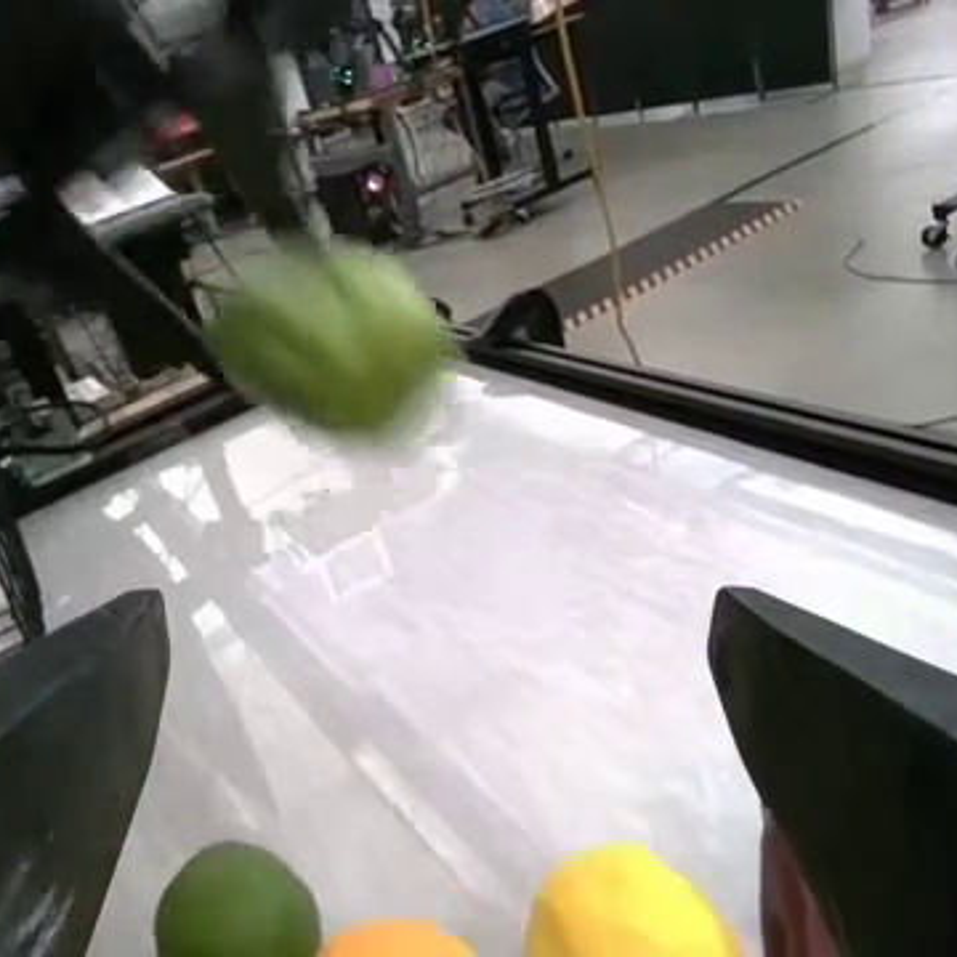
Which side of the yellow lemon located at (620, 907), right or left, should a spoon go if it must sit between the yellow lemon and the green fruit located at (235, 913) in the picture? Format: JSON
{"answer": "left"}
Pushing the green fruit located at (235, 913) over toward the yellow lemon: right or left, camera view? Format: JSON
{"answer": "right"}
